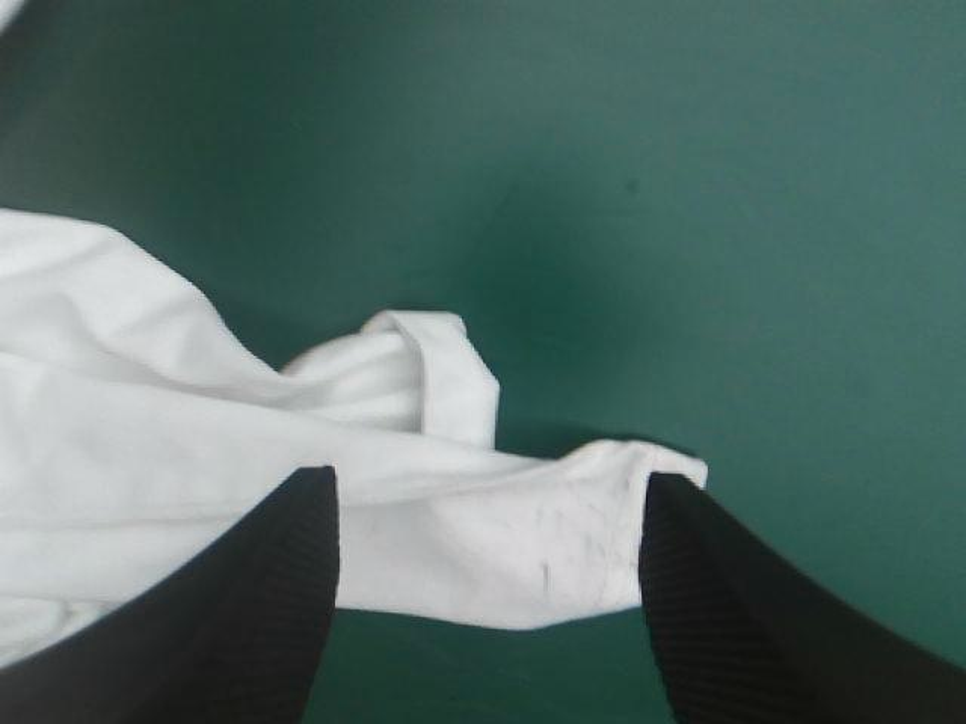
Looking down from my wrist, is the T-shirt at pixel (153, 409) off to my left? Answer yes or no.
=> yes
how far do I still have to push forward to be even with the T-shirt at pixel (153, 409)
Tell me briefly.
=> 106 millimetres ahead.
